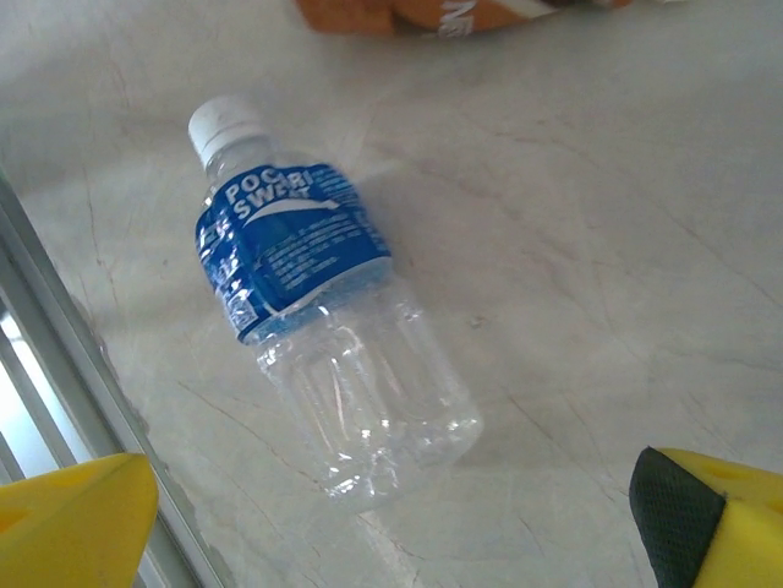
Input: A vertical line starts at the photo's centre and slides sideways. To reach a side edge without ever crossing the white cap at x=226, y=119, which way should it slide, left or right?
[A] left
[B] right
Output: [B]
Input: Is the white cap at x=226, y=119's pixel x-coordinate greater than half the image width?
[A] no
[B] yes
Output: [A]
